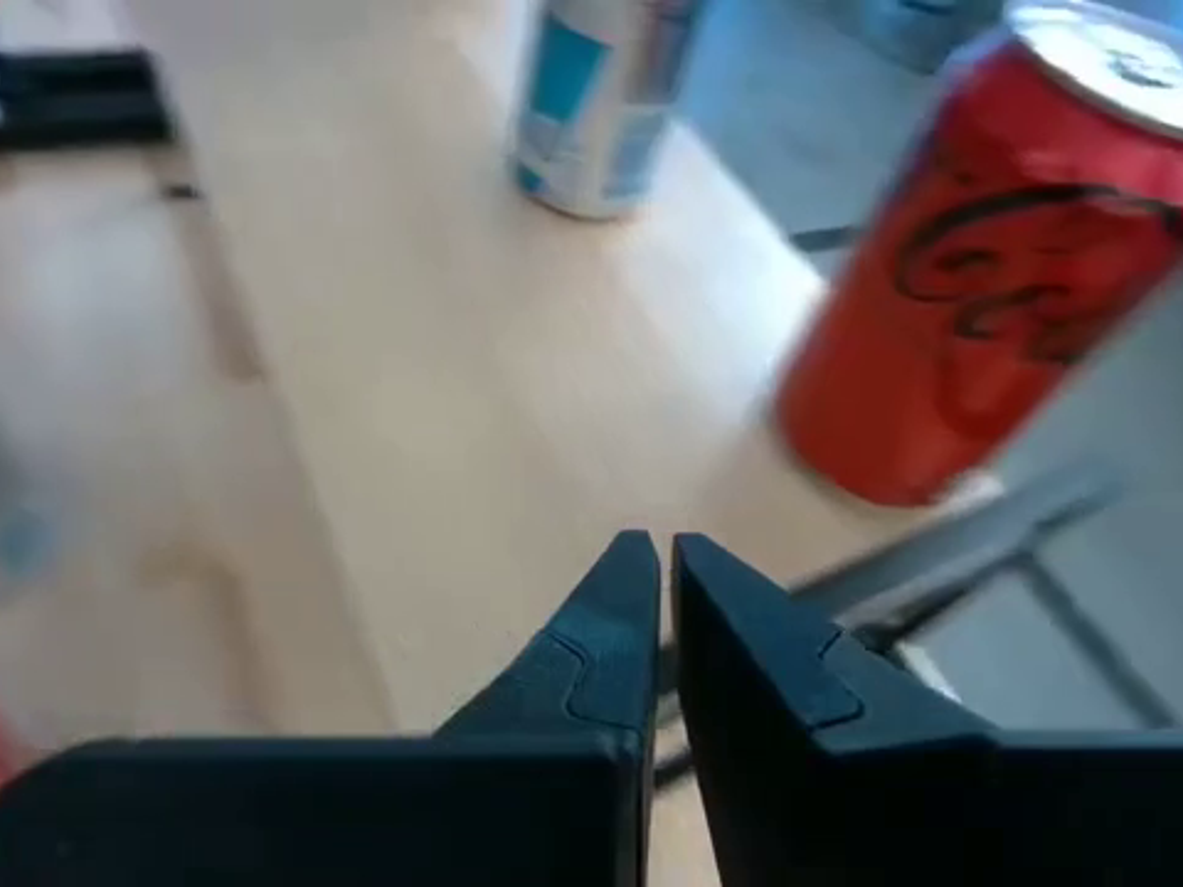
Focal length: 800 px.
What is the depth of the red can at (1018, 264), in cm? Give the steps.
Real size ≈ 5.7 cm
Edges: (896, 182), (1113, 327)
Size in the image = √((1113 − 896)² + (327 − 182)²) = 261 px
Distance = focal length × real size / size in the image = 800 × 5.7 / 261 = 17.5 cm
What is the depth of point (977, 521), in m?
0.204
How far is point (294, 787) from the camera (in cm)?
3.4
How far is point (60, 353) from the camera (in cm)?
37.7
